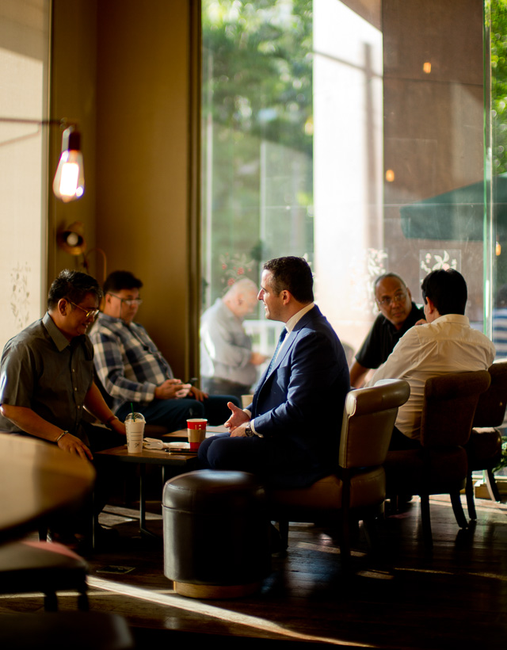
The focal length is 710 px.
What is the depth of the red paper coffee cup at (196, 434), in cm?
334.4
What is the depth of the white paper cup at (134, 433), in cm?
328.9
